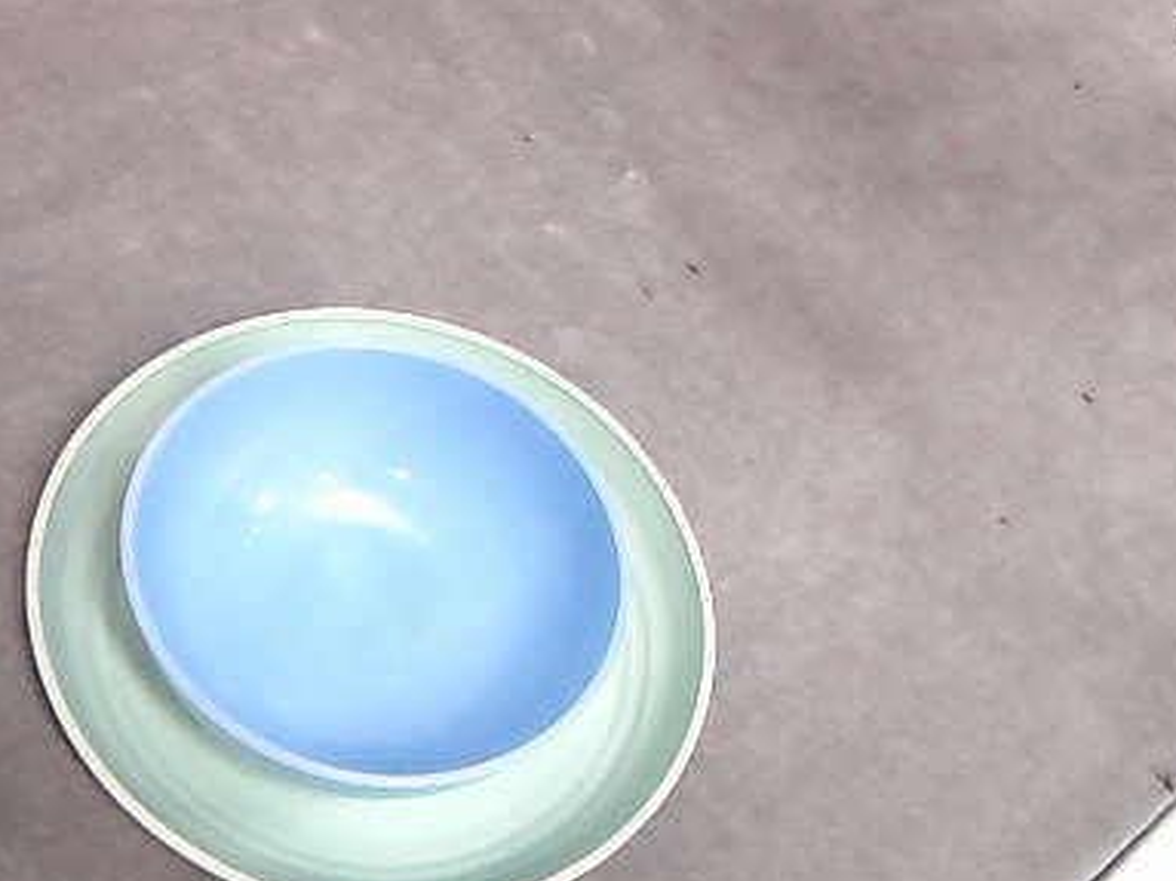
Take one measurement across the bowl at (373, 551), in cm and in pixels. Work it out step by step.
Physical size ≈ 14.2 cm
Edges: (124, 569), (621, 569)
Apparent size = 621 - 124 = 497 px
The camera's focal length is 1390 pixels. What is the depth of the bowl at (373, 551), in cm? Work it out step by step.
Distance = focal length · physical size / apparent size = 1390 · 14.2 / 497 = 39.7 cm
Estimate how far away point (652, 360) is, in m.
0.505
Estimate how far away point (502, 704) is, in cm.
40.3
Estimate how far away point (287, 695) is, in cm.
39.9
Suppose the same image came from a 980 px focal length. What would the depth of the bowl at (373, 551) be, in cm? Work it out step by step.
Distance = focal length · physical size / apparent size = 980 · 14.2 / 497 = 28.0 cm
